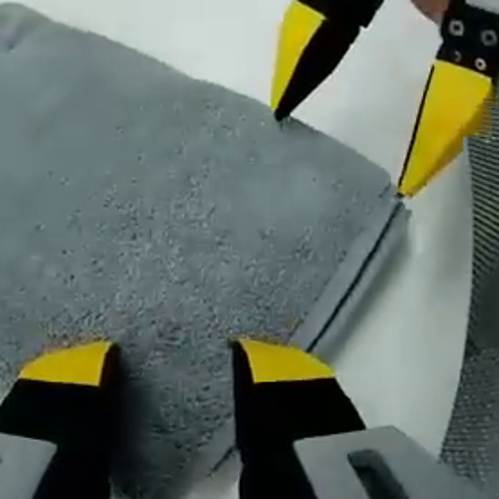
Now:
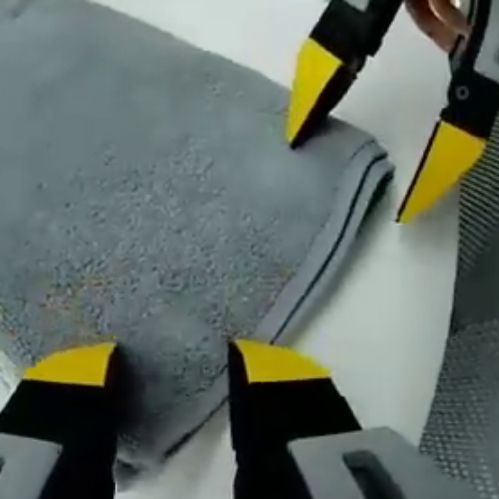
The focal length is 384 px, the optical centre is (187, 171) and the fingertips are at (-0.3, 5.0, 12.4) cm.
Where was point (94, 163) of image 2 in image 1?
[93, 203]
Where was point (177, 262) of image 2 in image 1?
[178, 315]
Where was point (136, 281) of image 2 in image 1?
[134, 336]
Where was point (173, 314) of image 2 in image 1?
[175, 366]
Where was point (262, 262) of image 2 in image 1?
[268, 313]
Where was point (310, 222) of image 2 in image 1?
[320, 269]
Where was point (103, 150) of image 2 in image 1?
[103, 189]
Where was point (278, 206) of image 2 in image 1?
[284, 254]
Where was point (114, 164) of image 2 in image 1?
[113, 206]
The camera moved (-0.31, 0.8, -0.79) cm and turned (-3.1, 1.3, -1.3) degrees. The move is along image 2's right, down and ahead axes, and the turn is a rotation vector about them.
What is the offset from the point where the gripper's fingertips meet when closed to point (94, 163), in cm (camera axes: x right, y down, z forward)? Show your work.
In image 1: (93, 203)
Lens distortion: too large to triangulate
Estimated depth ≈ 17.7 cm
Right of the camera = (x − centre x) × depth / focal length = (94 − 187) × 17.7 / 384 = -4.3 cm
Down from the camera = (y − centre y) × depth / focal length = (163 − 171) × 17.7 / 384 = -0.4 cm
From the fingertips = (right, down, depth) − fingertips = (-4.3, -0.4, 17.7) − (-0.3, 5.0, 12.4) = (-4.0, -5.4, 5.3) cm
Would the fingertips close on that exact spot? no
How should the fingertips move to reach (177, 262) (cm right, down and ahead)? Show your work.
In image 1: (178, 315)
Lens distortion: too large to triangulate
Estimated depth ≈ 14.3 cm
Right of the camera = (x − centre x) × depth / focal length = (177 − 187) × 14.3 / 384 = -0.4 cm
Down from the camera = (y − centre y) × depth / focal length = (262 − 171) × 14.3 / 384 = 3.4 cm
From the fingertips = (right, down, depth) − fingertips = (-0.4, 3.4, 14.3) − (-0.3, 5.0, 12.4) = (-0.1, -1.6, 1.9) cm
Would the fingertips close on that exact spot? no
